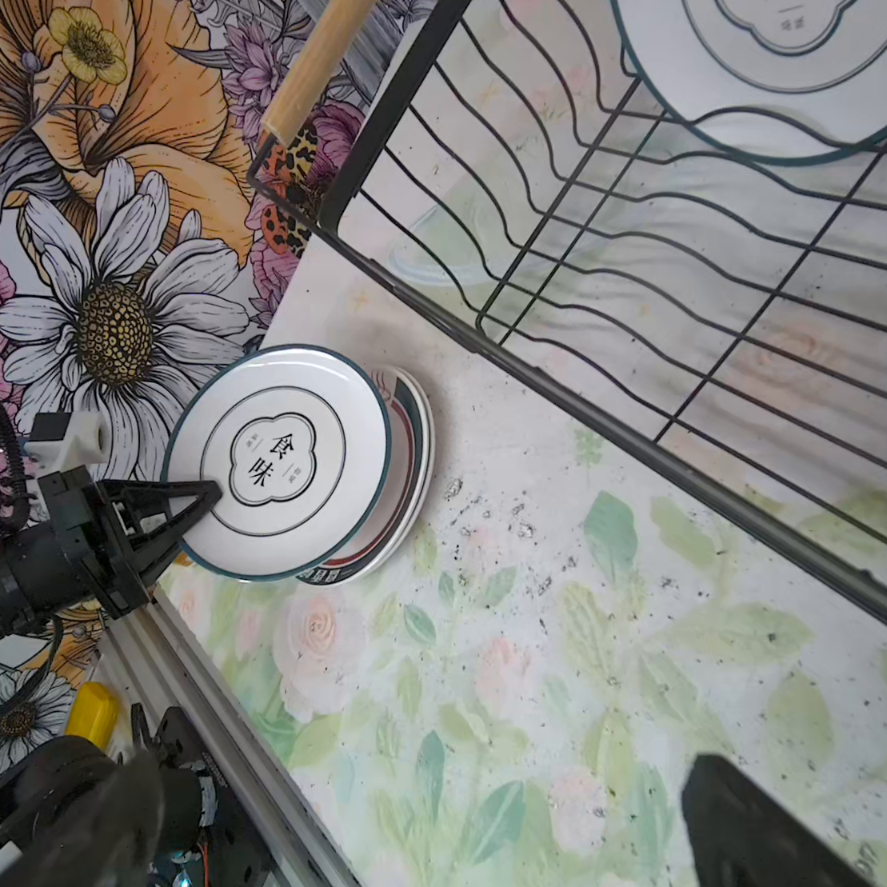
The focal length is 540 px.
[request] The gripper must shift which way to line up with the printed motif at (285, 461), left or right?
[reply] Left
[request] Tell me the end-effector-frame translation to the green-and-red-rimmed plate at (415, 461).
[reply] 0.002 m left, 0.086 m down and 0.309 m forward
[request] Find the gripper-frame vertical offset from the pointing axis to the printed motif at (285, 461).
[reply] 0.090 m down
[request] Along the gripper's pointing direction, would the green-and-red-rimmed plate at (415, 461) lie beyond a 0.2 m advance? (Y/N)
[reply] Y
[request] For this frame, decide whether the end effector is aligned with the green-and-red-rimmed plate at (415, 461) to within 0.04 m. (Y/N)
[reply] N
